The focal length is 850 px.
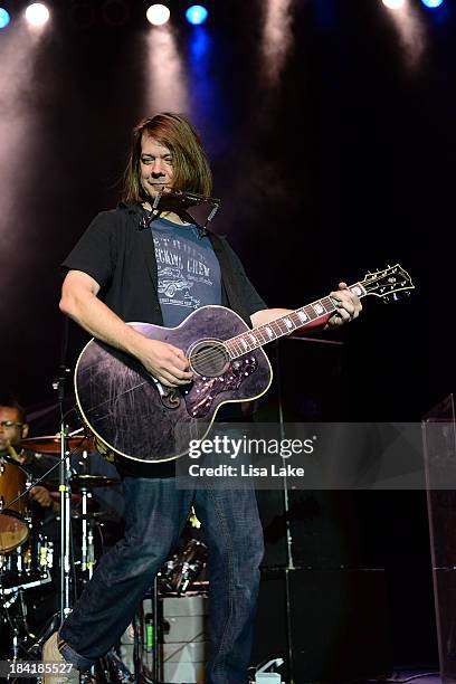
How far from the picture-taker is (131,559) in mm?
2832

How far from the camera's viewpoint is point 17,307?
6898 millimetres

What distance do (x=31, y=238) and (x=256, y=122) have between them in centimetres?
207

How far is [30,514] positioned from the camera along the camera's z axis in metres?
5.74

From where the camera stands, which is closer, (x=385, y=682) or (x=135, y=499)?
(x=135, y=499)

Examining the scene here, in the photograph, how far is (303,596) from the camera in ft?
16.1

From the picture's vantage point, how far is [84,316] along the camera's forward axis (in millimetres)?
2922

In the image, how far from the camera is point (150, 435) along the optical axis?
2.87 metres

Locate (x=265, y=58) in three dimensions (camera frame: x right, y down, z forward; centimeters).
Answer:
(31, -233, 700)

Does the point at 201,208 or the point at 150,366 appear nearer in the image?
the point at 150,366

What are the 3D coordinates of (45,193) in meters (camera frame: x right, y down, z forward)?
(-1.49, -1.21, 6.94)

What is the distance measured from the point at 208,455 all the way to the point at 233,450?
99mm

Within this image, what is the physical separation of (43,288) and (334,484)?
3.02 metres

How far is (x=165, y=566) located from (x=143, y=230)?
11.2 ft

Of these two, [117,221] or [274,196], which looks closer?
[117,221]

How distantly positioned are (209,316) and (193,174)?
2.12 ft

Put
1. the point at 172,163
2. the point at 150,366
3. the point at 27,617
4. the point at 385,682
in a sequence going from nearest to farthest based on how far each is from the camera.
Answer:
the point at 150,366, the point at 172,163, the point at 385,682, the point at 27,617

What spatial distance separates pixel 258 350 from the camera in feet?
10.3

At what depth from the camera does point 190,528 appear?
625 centimetres

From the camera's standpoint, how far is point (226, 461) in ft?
9.71

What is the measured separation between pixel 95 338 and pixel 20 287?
420 centimetres

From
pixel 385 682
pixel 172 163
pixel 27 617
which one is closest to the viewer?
pixel 172 163

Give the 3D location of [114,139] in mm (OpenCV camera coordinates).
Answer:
(-929, -1660, 6973)
